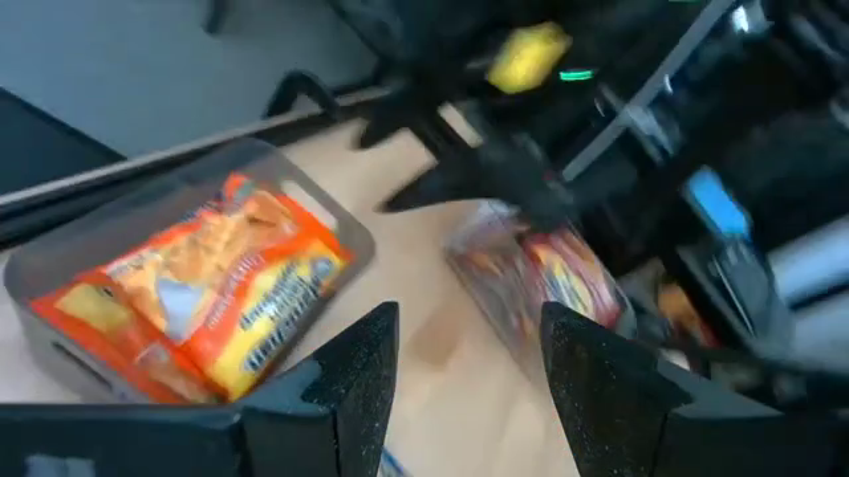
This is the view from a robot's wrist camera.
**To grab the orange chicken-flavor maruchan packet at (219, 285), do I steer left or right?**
left

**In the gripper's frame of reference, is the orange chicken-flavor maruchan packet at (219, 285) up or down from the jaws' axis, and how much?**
2.2 inches down

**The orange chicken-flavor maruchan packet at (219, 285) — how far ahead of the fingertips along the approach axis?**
5.3 inches

